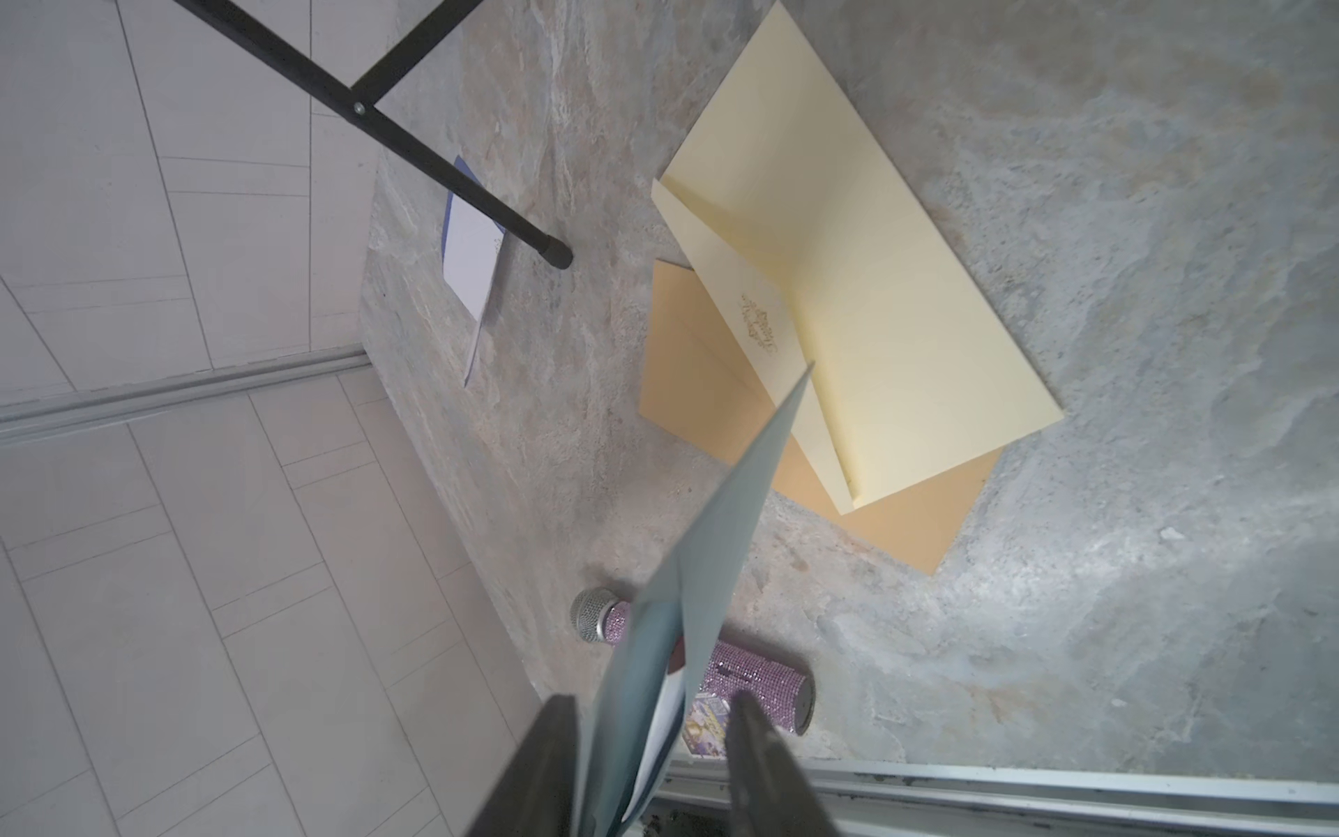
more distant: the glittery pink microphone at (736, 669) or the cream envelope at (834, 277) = glittery pink microphone
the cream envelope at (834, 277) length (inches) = 8.8
